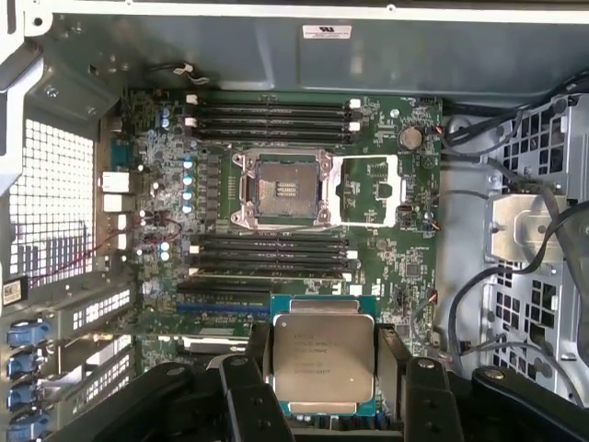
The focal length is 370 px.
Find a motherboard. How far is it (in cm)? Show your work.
Pixel: (269, 193)
Edges: (130, 229), (437, 230)
Size in pixels = sqrt((437 - 130)^2 + (230 - 229)^2) = 307 px
Real size: about 28.8 cm
Distance = focal length * real size / size in pixels = 370 * 28.8 / 307 = 34.7 cm
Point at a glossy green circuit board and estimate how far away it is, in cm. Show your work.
Pixel: (195, 172)
Edges: (139, 228), (434, 234)
Size in pixels = sqrt((434 - 139)^2 + (234 - 228)^2) = 295 px
Real size: about 28.0 cm
Distance = focal length * real size / size in pixels = 370 * 28.0 / 295 = 35.1 cm
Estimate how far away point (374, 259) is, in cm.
34.6
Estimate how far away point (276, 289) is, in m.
0.346
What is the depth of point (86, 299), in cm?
27.0
